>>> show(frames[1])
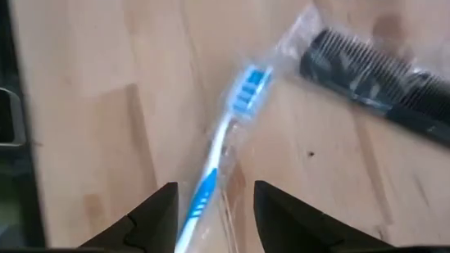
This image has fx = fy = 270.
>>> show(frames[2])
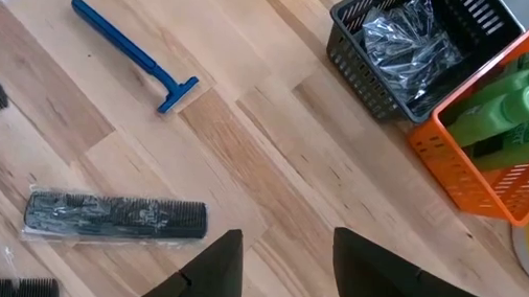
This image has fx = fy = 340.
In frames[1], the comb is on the right.
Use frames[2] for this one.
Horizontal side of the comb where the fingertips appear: right
